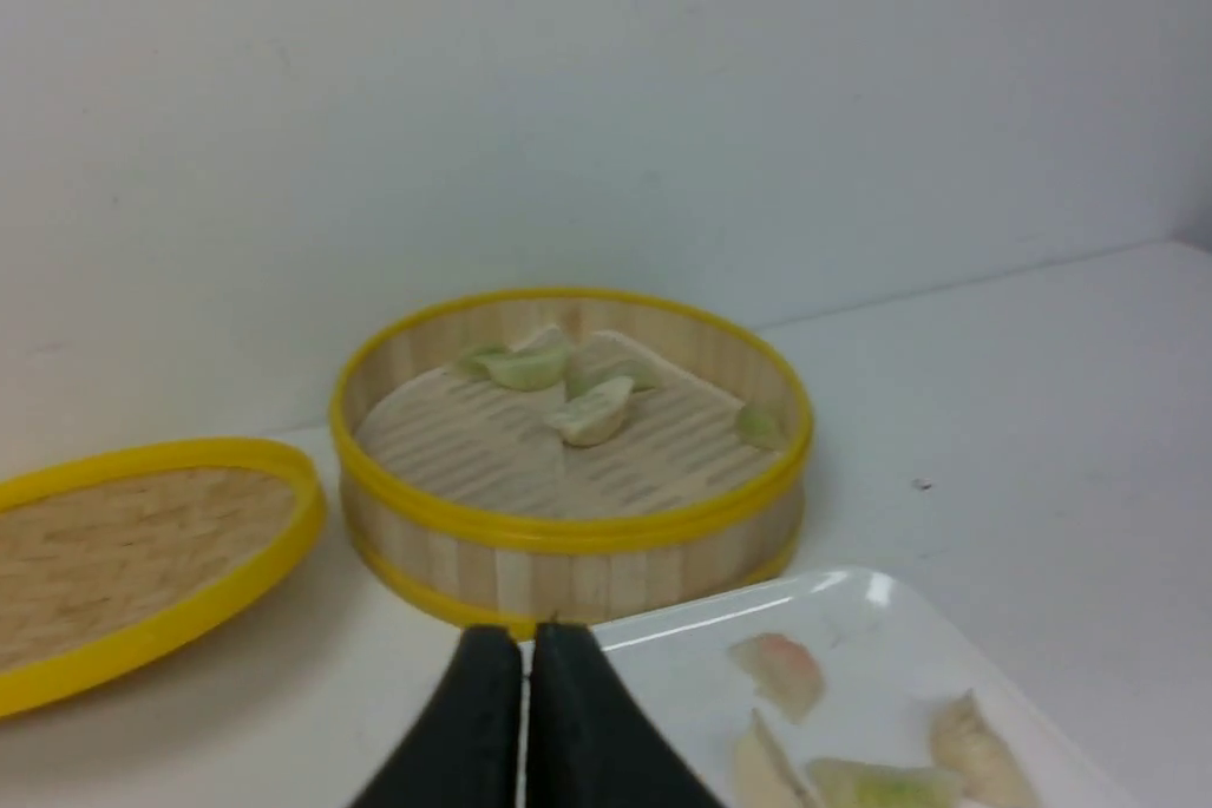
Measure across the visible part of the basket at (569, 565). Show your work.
Actual size ≈ 23.4 cm
Edge pixels: (341, 470), (813, 440)
Apparent size = √((813 − 341)² + (470 − 440)²) = 473 px
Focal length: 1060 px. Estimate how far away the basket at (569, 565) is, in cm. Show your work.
Distance from the camera = focal length × actual size ÷ apparent size = 1060 × 23.4 ÷ 473 = 52.4 cm
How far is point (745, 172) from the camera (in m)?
0.713
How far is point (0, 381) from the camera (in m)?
0.589
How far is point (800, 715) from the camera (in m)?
0.457
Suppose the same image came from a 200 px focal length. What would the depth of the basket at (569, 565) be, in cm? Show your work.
Distance from the camera = focal length × actual size ÷ apparent size = 200 × 23.4 ÷ 473 = 9.9 cm
